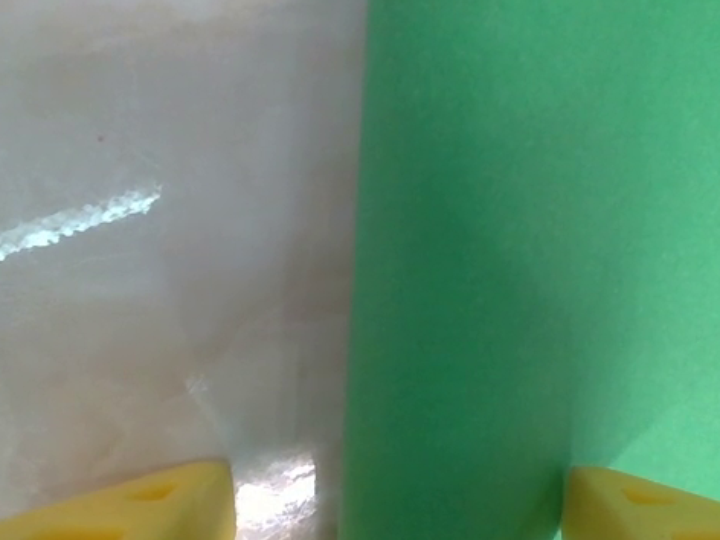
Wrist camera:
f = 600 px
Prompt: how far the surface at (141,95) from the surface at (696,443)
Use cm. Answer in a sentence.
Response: A string stretched from the surface at (141,95) to the surface at (696,443) would measure 10.8 cm.

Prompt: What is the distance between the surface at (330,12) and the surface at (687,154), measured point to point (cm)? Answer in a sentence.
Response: The surface at (330,12) and the surface at (687,154) sit about 5.8 cm from each other.

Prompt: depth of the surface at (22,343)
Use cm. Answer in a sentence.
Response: Relative to the camera, the surface at (22,343) sits at a depth of 8.3 cm.

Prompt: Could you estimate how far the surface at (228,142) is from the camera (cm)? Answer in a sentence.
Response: In camera coordinates, the surface at (228,142) has a depth of 8.1 cm.

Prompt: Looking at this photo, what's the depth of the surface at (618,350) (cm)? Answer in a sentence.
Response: The distance from the camera to the surface at (618,350) is 9.7 cm.

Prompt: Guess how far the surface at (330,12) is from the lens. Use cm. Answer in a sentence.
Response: The distance between the lens and the surface at (330,12) is 7.9 cm.

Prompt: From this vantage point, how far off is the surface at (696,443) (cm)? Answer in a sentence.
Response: The z-distance from the camera to the surface at (696,443) is 10.6 cm.

